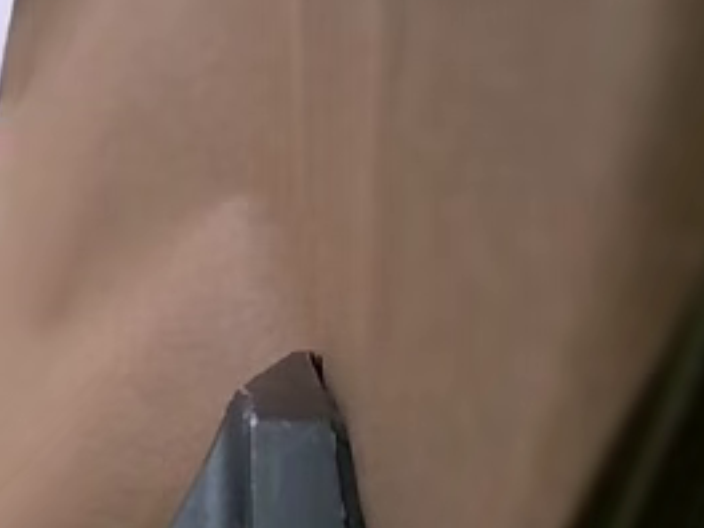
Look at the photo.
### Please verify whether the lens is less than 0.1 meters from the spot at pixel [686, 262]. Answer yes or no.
Yes.

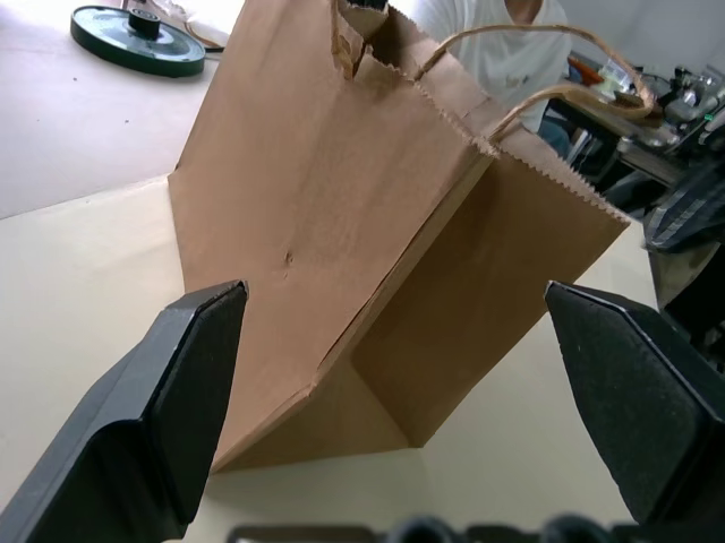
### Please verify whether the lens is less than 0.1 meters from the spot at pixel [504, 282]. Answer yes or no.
No.

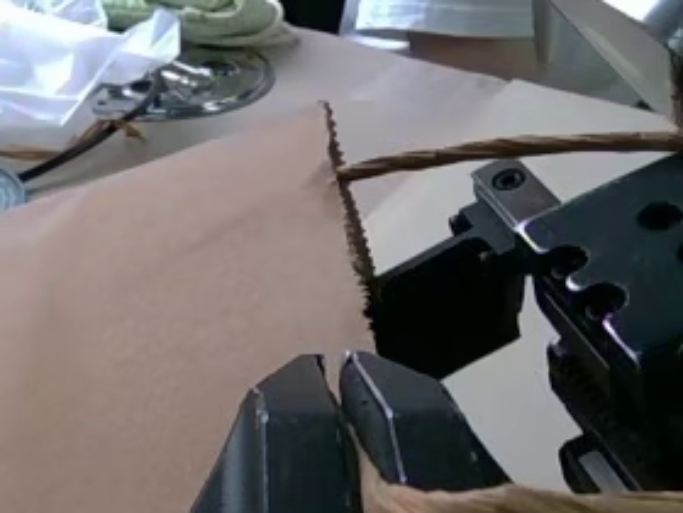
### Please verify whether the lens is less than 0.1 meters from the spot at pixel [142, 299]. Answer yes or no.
No.

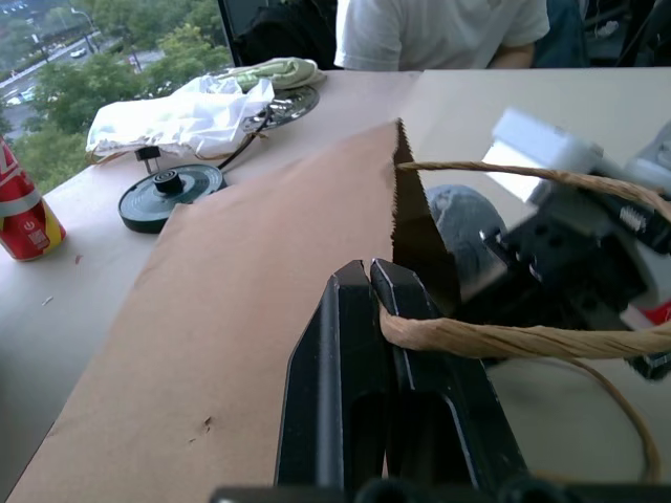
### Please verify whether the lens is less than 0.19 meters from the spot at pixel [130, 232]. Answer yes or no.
No.

